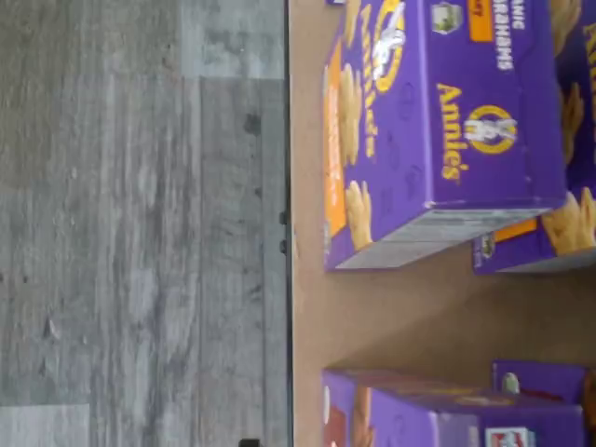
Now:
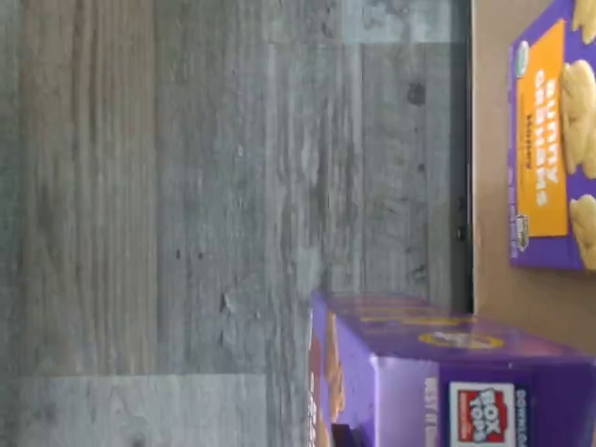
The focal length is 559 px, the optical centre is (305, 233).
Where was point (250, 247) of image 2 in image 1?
[81, 269]
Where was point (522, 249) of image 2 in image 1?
[328, 253]
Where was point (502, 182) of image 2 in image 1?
[316, 199]
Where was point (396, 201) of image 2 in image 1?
[233, 223]
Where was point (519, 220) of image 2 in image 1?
[325, 226]
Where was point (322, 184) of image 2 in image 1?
[159, 207]
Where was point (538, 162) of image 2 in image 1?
[331, 167]
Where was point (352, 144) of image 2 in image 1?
[190, 169]
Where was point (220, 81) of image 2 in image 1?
[57, 105]
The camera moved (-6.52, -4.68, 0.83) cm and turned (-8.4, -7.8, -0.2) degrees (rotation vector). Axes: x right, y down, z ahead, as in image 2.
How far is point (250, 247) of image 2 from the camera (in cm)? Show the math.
Same point in image 1: (81, 269)
Lens distortion: small
Corrected for the turn = (81, 269) rotated by (8.4, 7.8, 0.2) degrees = (165, 186)
Parallax in x = 165 - 250 = -85 px
Pixels from centre = 165 - 305 = -140 px
Depth = (focal length × move right - pixels from centre × move ahead) / parallax = (559 × (-6.52) - (-140) × 0.83) / (-85) = (-3644.68 - (-116.2)) / (-85) = -3528.48 / (-85) = 41.5 cm
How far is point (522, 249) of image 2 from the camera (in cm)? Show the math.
Same point in image 1: (328, 253)
Lens distortion: small
Corrected for the turn = (328, 253) rotated by (8.4, 7.8, 0.2) degrees = (406, 171)
Parallax in x = 406 - 522 = -116 px
Pixels from centre = 406 - 305 = 101 px
Depth = (focal length × move right - pixels from centre × move ahead) / parallax = (559 × (-6.52) - 101 × 0.83) / (-116) = (-3644.68 - 83.83) / (-116) = -3728.51 / (-116) = 32.1 cm
